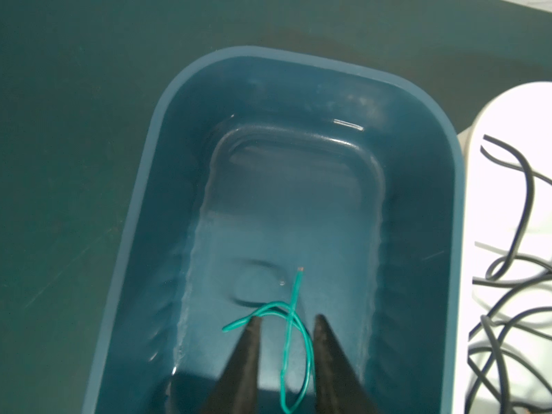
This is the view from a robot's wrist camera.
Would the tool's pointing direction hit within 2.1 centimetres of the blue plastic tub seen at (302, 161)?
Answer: No
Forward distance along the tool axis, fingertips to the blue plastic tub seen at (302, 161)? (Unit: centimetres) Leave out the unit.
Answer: 11.3
